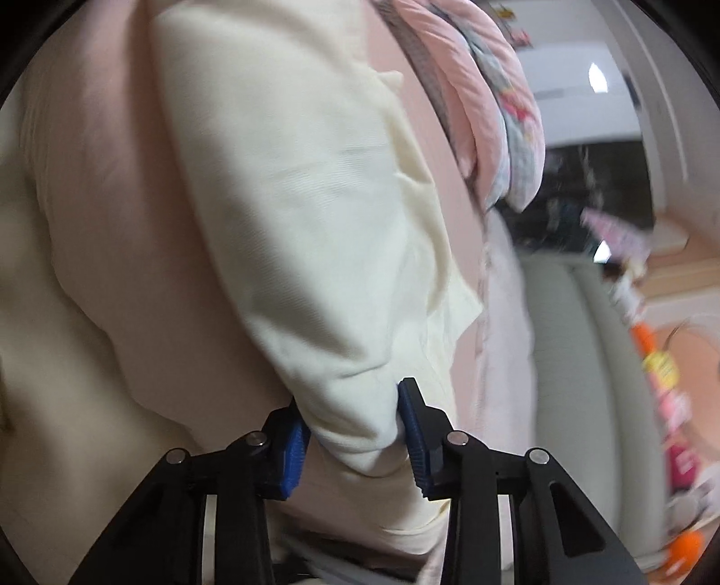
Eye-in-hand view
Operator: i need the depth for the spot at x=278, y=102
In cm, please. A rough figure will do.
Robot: 6 centimetres.
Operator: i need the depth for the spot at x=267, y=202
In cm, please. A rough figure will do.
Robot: 7 centimetres.
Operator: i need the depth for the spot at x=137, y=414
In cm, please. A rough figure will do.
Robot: 7 centimetres.
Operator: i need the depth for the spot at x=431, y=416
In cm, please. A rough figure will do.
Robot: 8 centimetres.
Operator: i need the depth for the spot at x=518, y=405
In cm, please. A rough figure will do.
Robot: 53 centimetres.
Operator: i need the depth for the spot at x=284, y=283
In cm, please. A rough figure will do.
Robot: 7 centimetres.
